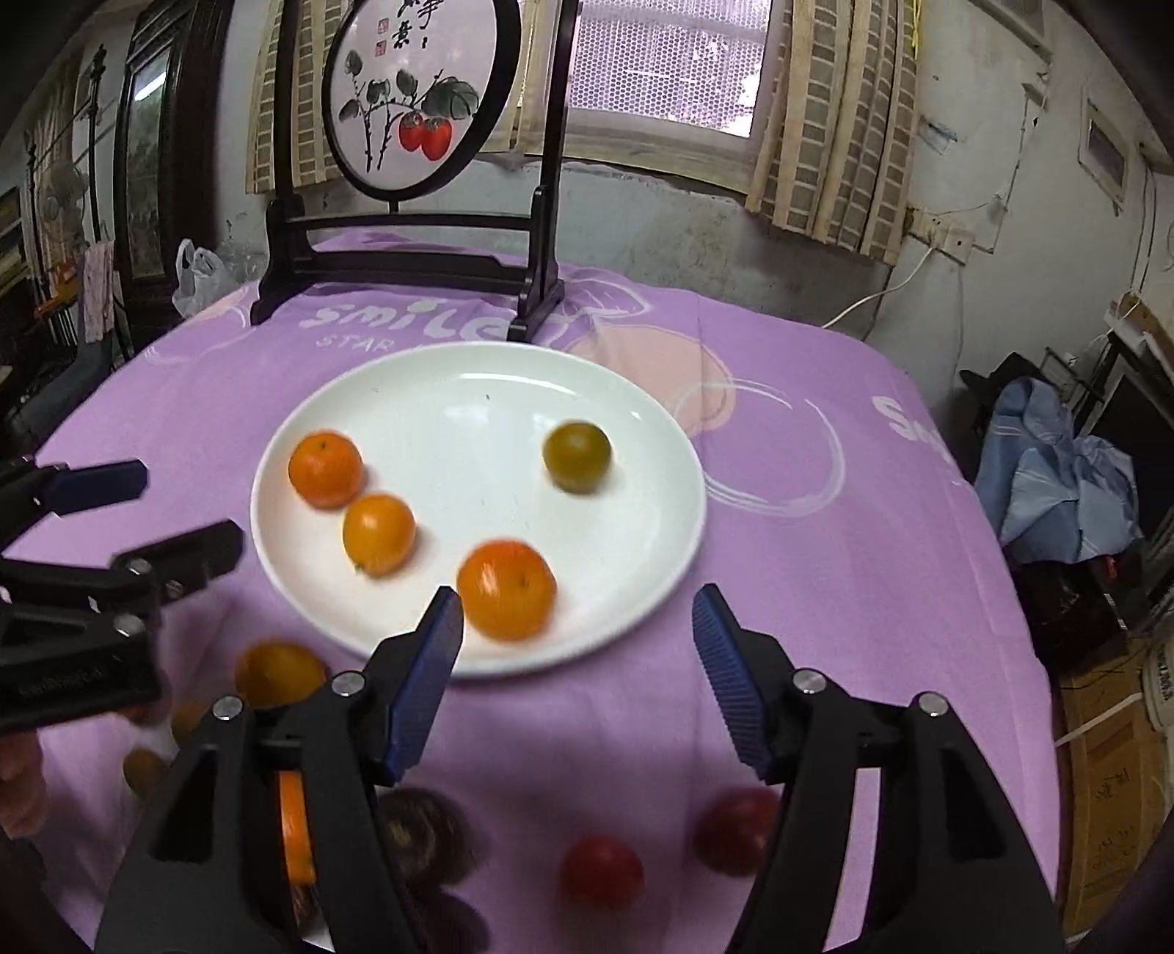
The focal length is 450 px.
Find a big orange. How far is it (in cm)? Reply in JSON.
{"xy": [507, 588], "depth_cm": 17.6}
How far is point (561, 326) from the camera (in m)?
0.43
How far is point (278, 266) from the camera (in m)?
0.42
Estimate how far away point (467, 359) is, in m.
0.33
